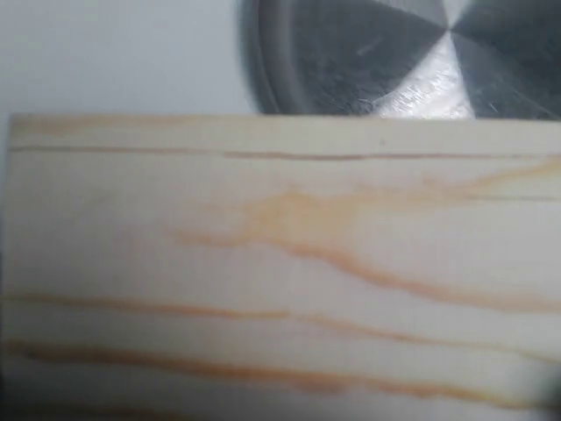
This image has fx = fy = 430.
straight-line distance point (355, 51) to the plate at (368, 61) (inches):
0.4
straight-line distance point (298, 53) to point (433, 57) (inches):
3.5
straight-line distance point (367, 83) to point (259, 51) (inches):
2.8
